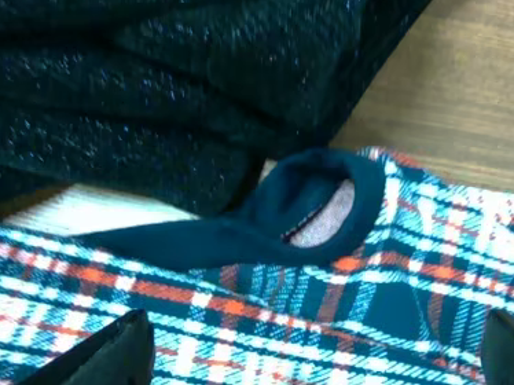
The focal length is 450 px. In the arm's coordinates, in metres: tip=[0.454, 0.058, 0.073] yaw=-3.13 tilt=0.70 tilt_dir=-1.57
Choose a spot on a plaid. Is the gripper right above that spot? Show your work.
Plaid: at (344, 340)
Spot straight below the gripper: (317, 312)
Gap right in the picture: about 0.010 m
Gap up in the picture: about -0.010 m
Picture right, in the arm's axes = (cos(yaw), sin(yaw)) = (cos(-3.13), sin(-3.13)) = (-1.000, -0.012)
Picture up, in the arm's axes = (-sin(yaw), cos(yaw)) = (0.012, -1.000)
Move = gap right * picture right + gap up * picture up = 0.010 * (-1.000, -0.012) + (-0.010) * (0.012, -1.000) = (-0.010, 0.010) m
Goal = tip + move = (0.454, 0.058) + (-0.010, 0.010) = (0.444, 0.068) m
Distance to move = sqrt((-0.010)^2 + 0.010^2) = 0.014 m
Lined up (within 0.02 m)? 0.014 < 0.02, so yes
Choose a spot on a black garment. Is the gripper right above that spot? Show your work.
Black garment: at (118, 57)
Spot straight below the gripper: (317, 312)
Gap right in the picture: about -0.066 m
Gap up in the picture: about 0.082 m
Picture right, in the arm's axes = (cos(yaw), sin(yaw)) = (cos(-3.13), sin(-3.13)) = (-1.000, -0.012)
Picture up, in the arm's axes = (-sin(yaw), cos(yaw)) = (0.012, -1.000)
Move = gap right * picture right + gap up * picture up = -0.066 * (-1.000, -0.012) + 0.082 * (0.012, -1.000) = (0.067, -0.081) m
Goal = tip + move = (0.454, 0.058) + (0.067, -0.081) = (0.521, -0.023) m
Distance to move = sqrt(0.067^2 + (-0.081)^2) = 0.105 m
Lined up (within 0.02 m)? 0.105 >= 0.02, so no
